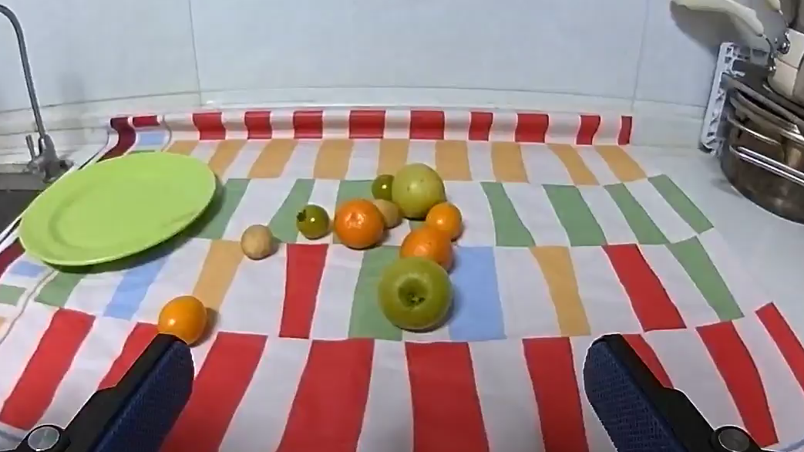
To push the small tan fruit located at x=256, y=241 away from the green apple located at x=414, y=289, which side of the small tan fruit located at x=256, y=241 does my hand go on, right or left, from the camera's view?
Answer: Right.
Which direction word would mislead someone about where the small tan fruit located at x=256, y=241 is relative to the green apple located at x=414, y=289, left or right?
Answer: Right.
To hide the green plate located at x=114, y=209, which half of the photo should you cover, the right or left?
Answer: Left.
